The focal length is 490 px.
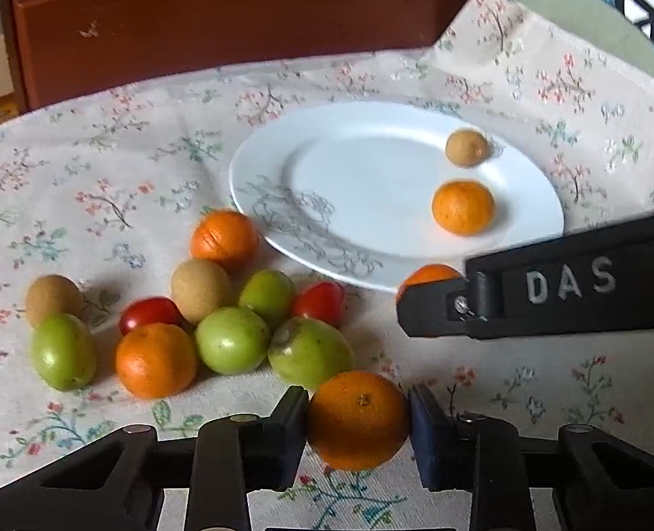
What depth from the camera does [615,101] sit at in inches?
13.53

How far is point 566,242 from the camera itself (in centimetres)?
8.4

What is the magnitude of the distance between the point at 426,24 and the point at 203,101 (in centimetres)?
25.0

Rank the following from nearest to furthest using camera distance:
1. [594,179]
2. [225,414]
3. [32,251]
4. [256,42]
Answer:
[225,414] → [32,251] → [594,179] → [256,42]

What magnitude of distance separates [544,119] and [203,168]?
30.7cm

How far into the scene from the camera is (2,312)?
0.706ft

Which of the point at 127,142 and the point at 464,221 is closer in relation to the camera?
the point at 464,221

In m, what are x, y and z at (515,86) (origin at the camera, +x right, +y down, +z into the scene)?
(0.182, -0.177, 0.434)

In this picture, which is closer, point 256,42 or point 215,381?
point 215,381

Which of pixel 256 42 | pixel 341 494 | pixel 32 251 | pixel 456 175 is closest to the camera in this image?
pixel 341 494

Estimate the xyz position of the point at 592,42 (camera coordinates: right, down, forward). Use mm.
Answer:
(230, -201, 356)

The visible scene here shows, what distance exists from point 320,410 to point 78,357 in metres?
0.110

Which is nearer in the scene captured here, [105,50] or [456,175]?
[456,175]

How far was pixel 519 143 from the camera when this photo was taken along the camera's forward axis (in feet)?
1.238

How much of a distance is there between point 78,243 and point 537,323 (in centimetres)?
24.9

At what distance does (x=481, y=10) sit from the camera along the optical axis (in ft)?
1.359

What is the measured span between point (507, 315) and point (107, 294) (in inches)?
7.86

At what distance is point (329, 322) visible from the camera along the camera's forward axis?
0.215 m

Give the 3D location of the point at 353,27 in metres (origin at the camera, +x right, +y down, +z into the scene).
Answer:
(0.022, -0.230, 0.434)

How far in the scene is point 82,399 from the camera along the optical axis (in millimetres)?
185

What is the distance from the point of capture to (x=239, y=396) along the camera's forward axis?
0.193 meters

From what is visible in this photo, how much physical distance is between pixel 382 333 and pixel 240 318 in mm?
68

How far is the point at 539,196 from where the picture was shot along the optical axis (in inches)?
11.71
